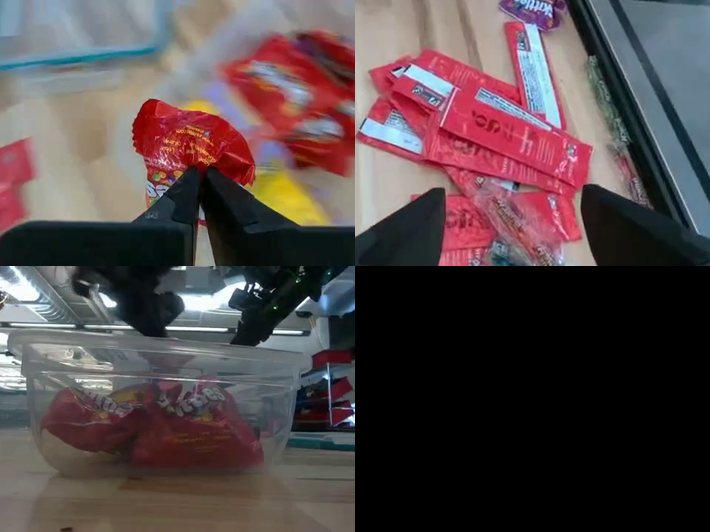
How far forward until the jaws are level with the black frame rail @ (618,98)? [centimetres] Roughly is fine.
About 26 cm, forward only.
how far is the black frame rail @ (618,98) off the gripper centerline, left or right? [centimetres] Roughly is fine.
That's 14 cm right.
